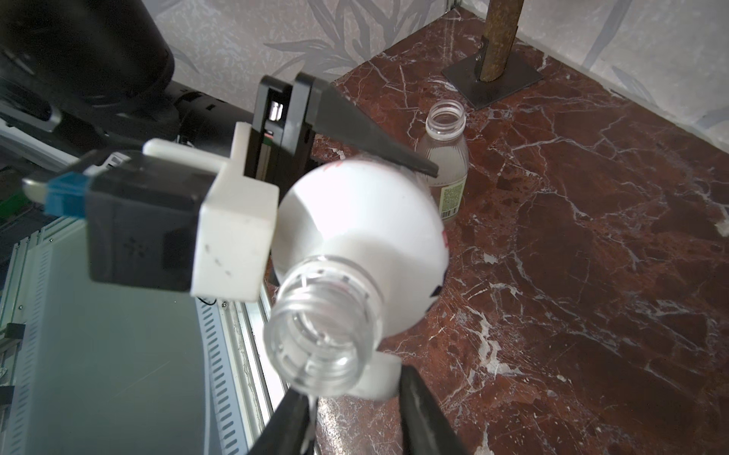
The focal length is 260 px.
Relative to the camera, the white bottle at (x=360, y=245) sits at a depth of 8.6 cm.
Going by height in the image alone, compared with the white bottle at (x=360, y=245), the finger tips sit lower.
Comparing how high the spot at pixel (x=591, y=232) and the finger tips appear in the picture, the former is higher.
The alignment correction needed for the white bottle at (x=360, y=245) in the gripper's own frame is 0.1 cm to the right and 4.5 cm up.
